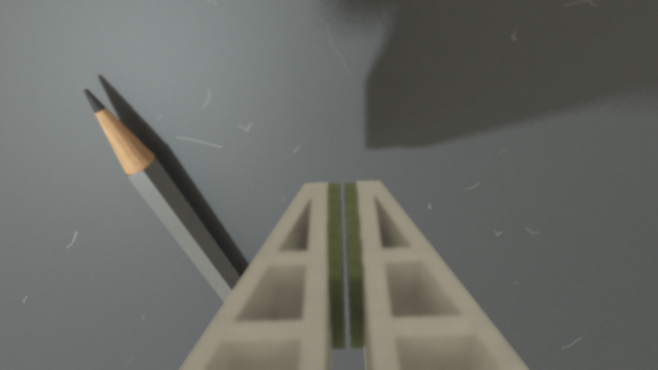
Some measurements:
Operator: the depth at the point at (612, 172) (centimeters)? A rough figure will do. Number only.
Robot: 11
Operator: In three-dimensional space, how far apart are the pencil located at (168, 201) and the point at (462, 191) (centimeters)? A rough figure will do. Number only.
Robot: 7
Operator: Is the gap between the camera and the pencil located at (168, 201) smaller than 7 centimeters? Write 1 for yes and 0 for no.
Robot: 0
